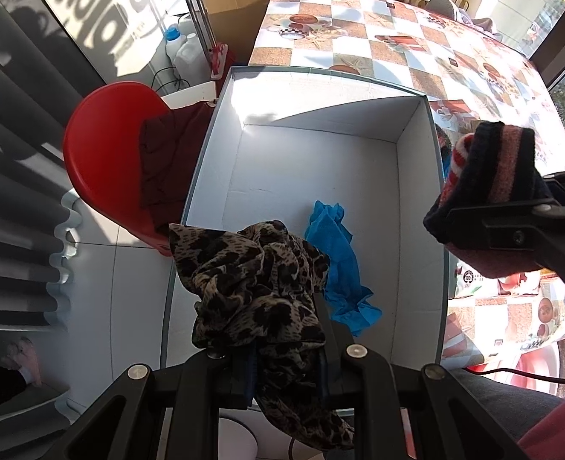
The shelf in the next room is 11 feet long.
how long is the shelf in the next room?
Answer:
11 feet
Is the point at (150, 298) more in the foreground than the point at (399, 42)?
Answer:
nope
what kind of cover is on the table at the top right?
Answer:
It's a checkered, patterned tablecloth.
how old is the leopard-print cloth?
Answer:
The photo doesn't show its age, so I can't tell.
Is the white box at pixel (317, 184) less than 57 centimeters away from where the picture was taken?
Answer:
yep
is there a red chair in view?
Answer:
Yes, there's a red chair on the left.
